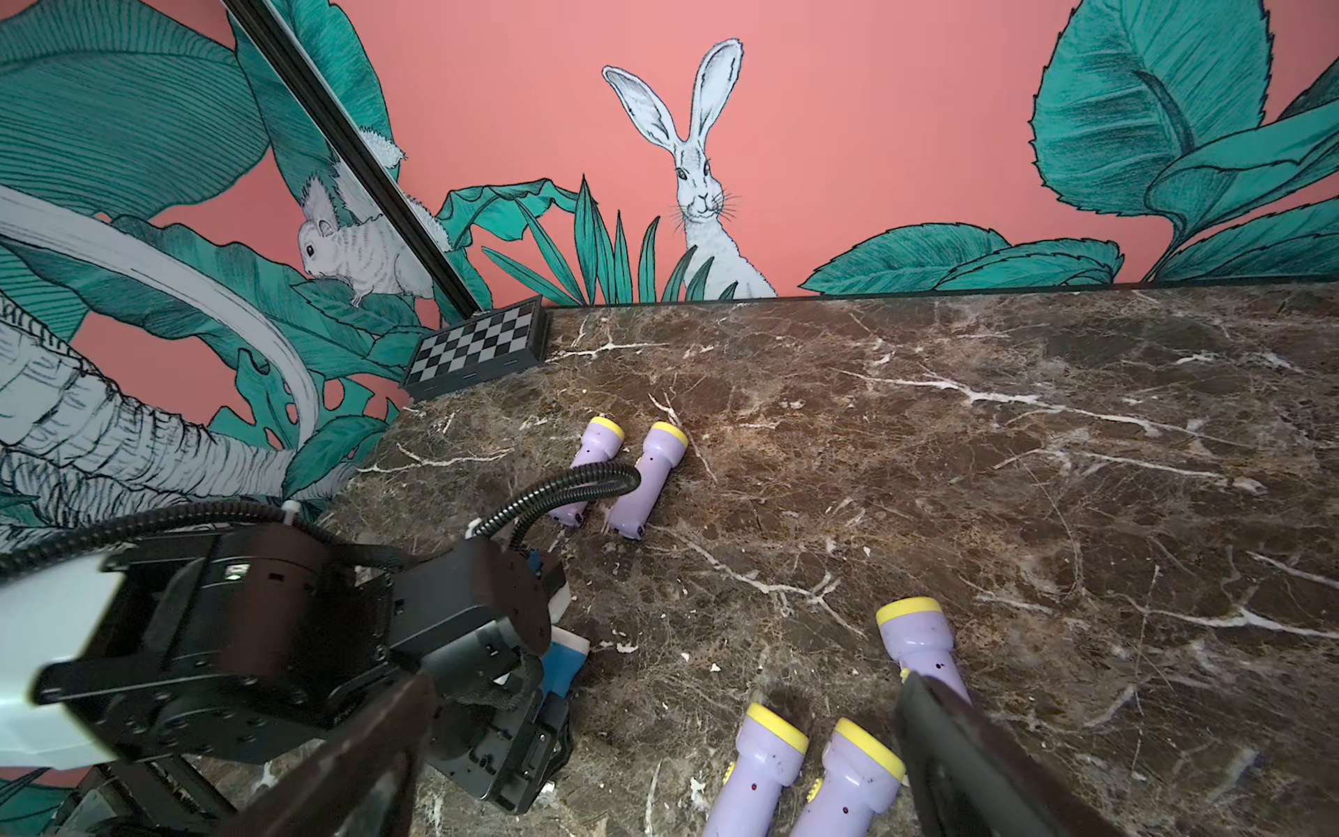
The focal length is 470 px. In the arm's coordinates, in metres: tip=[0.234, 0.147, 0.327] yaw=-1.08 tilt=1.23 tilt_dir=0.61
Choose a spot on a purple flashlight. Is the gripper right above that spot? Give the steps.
Purple flashlight: pixel (913, 626)
Going straight down, the gripper lands: below the picture
Error right in the picture ≈ 0.097 m
Error up in the picture ≈ 0.106 m
Picture right, in the arm's axes = (cos(yaw), sin(yaw)) = (cos(-1.08), sin(-1.08)) = (0.471, -0.882)
Picture up, in the arm's axes = (-sin(yaw), cos(yaw)) = (0.882, 0.471)
Move = error right × picture right + error up × picture up = 0.097 × (0.471, -0.882) + 0.106 × (0.882, 0.471) = (0.139, -0.036) m
Goal = tip + move = (0.234, 0.147) + (0.139, -0.036) = (0.373, 0.111) m
Distance to move = √(0.139² + (-0.036)²) = 0.144 m
Lined up (within 0.02 m)? 0.144 ≥ 0.02, so no
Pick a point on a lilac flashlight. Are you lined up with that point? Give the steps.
Lilac flashlight: pixel (667, 440)
Going straight down, the gripper lands: below the picture
Error right in the picture ≈ -0.086 m
Error up in the picture ≈ 0.312 m
Picture right, in the arm's axes = (cos(yaw), sin(yaw)) = (cos(-1.08), sin(-1.08)) = (0.471, -0.882)
Picture up, in the arm's axes = (-sin(yaw), cos(yaw)) = (0.882, 0.471)
Move = error right × picture right + error up × picture up = -0.086 × (0.471, -0.882) + 0.312 × (0.882, 0.471) = (0.235, 0.223) m
Goal = tip + move = (0.234, 0.147) + (0.235, 0.223) = (0.469, 0.370) m
Distance to move = √(0.235² + 0.223²) = 0.324 m
Lined up (within 0.02 m)? 0.324 ≥ 0.02, so no
